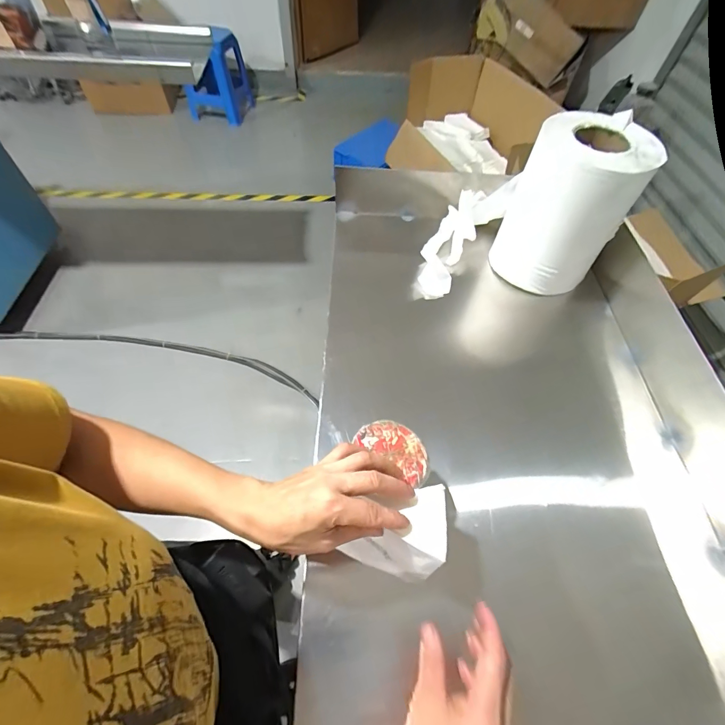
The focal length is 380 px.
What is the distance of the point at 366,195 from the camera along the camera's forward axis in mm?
772

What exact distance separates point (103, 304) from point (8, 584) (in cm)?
199.8

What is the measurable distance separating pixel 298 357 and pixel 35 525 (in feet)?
5.115

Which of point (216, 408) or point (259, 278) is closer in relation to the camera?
point (216, 408)

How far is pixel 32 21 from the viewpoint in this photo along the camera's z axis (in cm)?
103.9

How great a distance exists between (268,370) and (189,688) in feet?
4.694

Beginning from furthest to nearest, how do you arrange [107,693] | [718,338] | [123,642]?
[718,338] > [123,642] > [107,693]

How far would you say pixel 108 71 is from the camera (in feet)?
3.478

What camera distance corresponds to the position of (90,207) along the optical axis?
2.239m

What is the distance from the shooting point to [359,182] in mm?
740

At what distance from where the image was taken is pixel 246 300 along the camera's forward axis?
5.736ft

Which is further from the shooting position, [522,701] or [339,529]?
[522,701]

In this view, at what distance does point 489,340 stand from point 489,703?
636 millimetres

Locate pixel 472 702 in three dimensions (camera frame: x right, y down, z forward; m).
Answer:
(0.081, 0.252, 0.279)

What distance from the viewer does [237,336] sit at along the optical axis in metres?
1.735

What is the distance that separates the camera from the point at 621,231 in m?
0.654

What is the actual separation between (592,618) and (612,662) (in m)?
0.047

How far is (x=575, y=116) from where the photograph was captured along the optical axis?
56.4cm

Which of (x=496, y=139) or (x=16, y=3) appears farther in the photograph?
(x=496, y=139)

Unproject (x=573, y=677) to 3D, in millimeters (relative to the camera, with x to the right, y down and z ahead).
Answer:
(269, 404, 482)

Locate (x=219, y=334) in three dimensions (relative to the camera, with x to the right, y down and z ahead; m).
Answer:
(-0.658, -0.131, 1.733)

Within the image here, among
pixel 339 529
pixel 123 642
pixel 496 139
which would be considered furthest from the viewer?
pixel 496 139

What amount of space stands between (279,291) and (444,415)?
1222 millimetres
